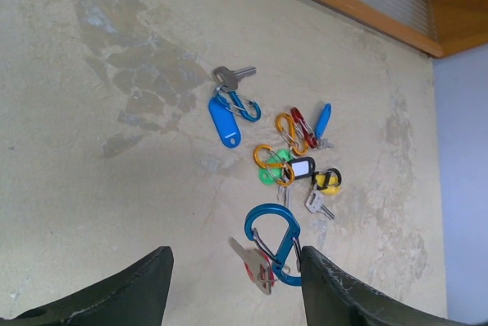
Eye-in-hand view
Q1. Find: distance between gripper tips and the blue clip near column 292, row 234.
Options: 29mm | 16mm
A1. 29mm

